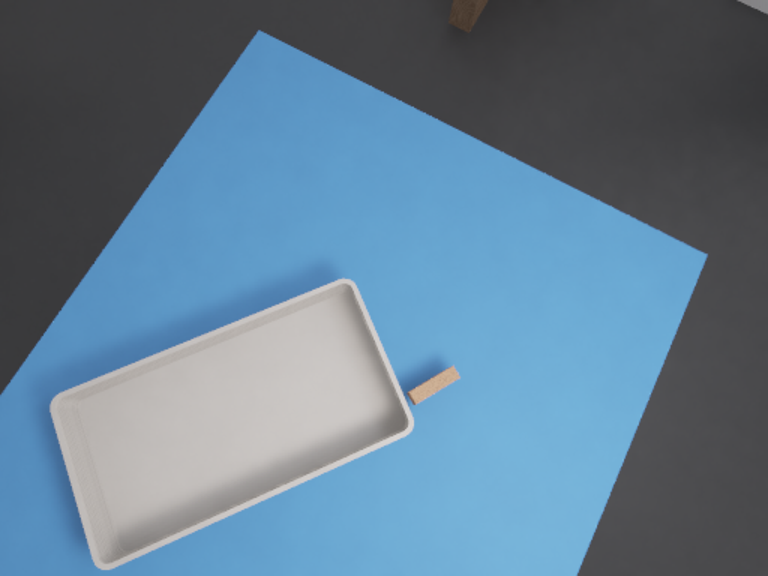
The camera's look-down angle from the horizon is 77°.
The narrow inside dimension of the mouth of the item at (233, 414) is 19 cm.
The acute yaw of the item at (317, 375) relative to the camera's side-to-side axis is 23°.
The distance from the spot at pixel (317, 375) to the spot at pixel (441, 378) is 16 cm.
